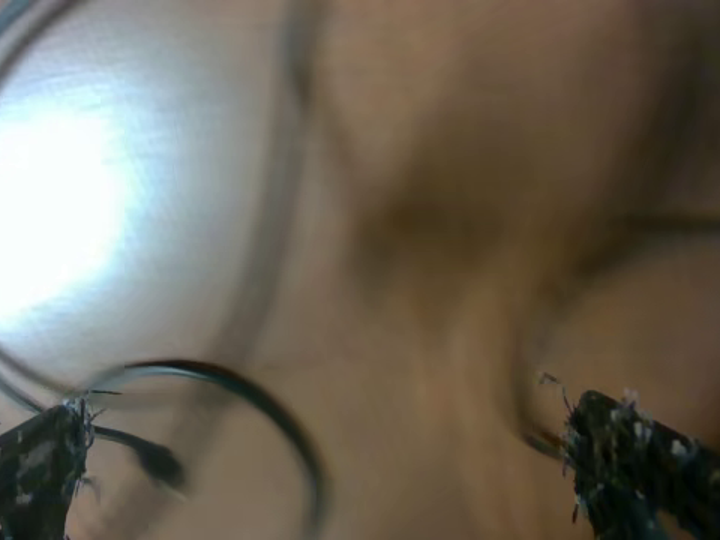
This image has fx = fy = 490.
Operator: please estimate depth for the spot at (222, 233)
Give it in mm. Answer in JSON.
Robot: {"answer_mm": 180}
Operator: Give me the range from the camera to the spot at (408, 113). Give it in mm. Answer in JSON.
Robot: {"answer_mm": 170}
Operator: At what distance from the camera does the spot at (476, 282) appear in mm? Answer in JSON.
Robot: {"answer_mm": 194}
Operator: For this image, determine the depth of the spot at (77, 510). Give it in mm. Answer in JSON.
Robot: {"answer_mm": 221}
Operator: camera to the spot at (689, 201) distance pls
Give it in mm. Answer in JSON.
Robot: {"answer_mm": 189}
